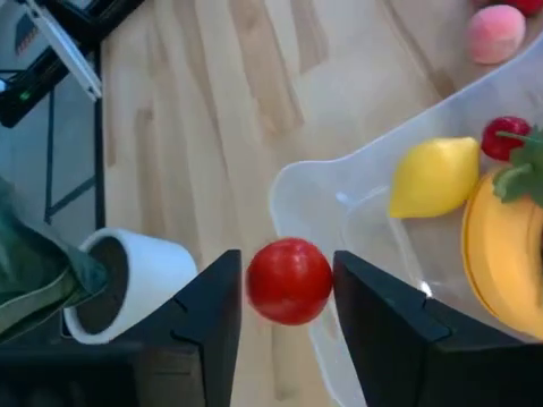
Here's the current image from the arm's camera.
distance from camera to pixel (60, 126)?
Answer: 0.579 metres
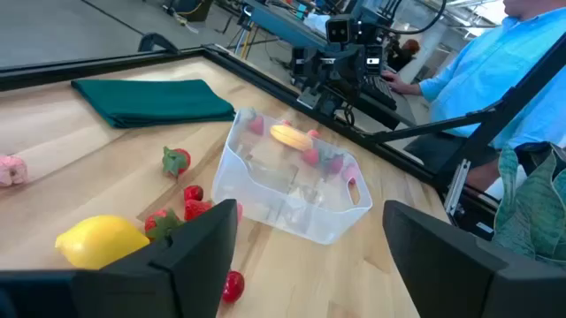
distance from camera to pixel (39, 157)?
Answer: 0.264 metres
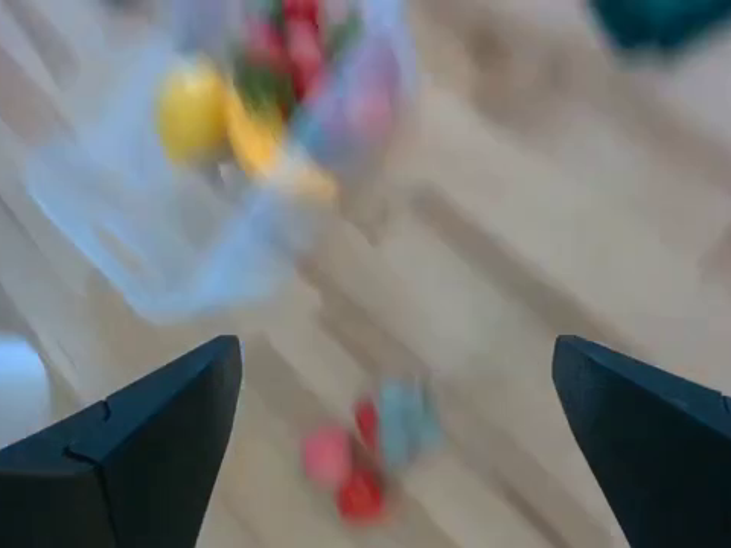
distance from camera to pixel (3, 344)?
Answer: 0.356 metres
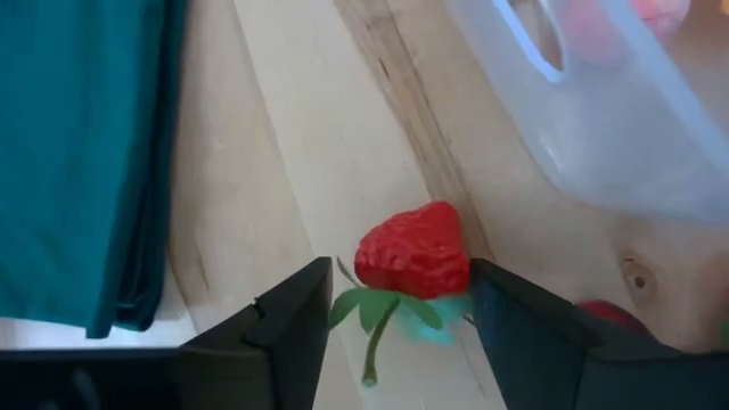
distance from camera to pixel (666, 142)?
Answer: 0.101 metres
